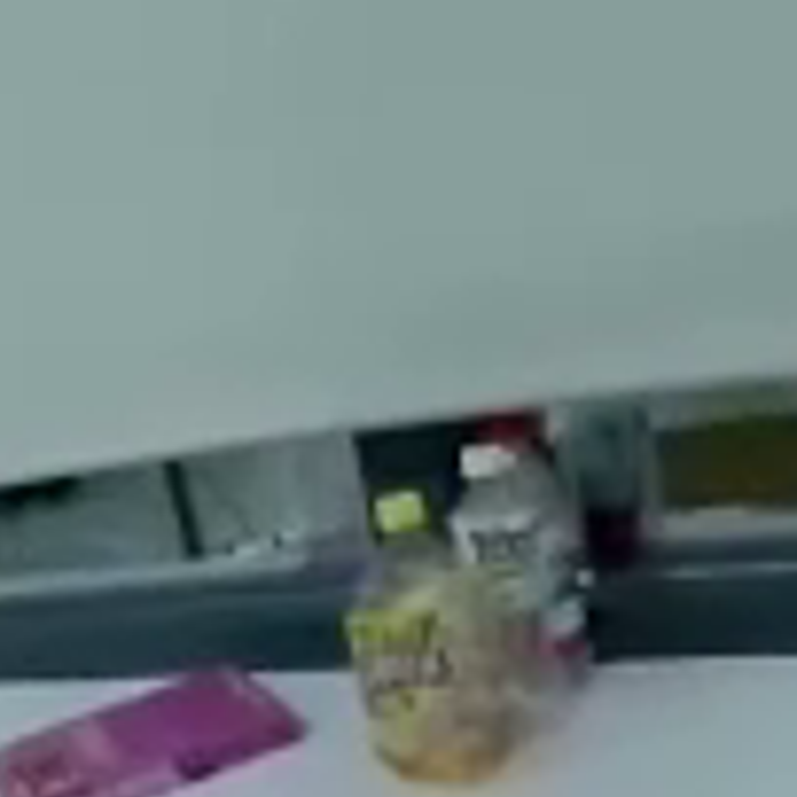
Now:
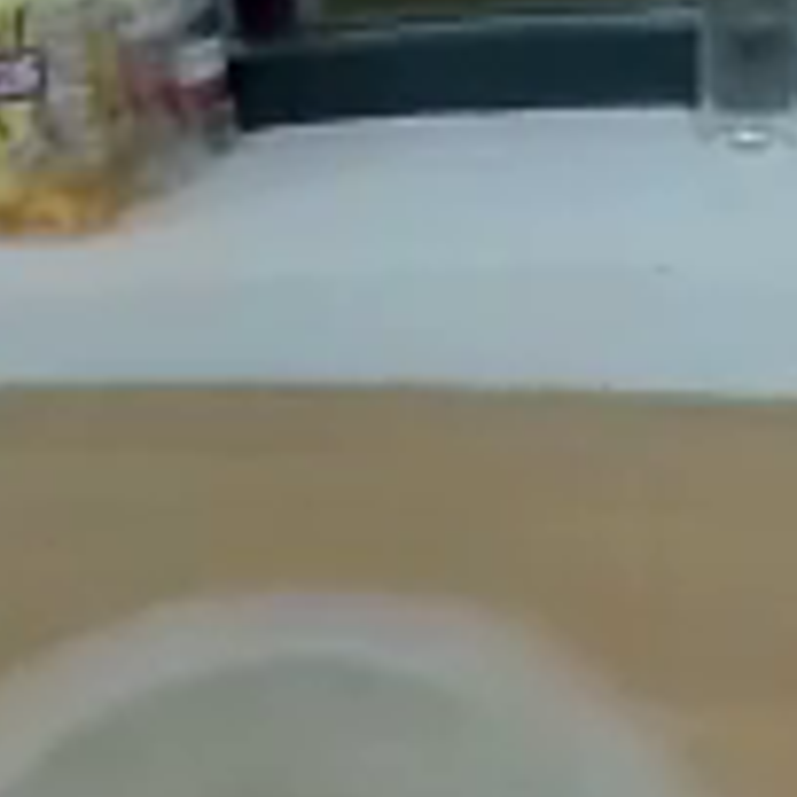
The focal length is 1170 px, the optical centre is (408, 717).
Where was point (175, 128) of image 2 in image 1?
[546, 673]
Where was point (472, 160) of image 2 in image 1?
[796, 716]
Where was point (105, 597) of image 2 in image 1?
out of view
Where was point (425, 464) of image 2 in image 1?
out of view
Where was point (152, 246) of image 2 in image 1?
out of view
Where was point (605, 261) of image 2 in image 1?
out of view
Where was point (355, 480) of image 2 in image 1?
out of view
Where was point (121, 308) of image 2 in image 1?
out of view
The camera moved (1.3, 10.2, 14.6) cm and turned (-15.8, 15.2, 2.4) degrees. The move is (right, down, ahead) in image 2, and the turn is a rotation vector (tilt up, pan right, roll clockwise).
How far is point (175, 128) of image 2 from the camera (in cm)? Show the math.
In image 1: (546, 673)
Lens distortion: too large to triangulate
Estimated depth ≈ 69.3 cm
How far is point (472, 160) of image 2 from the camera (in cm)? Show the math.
In image 1: (796, 716)
Lens distortion: too large to triangulate
Estimated depth ≈ 66.7 cm
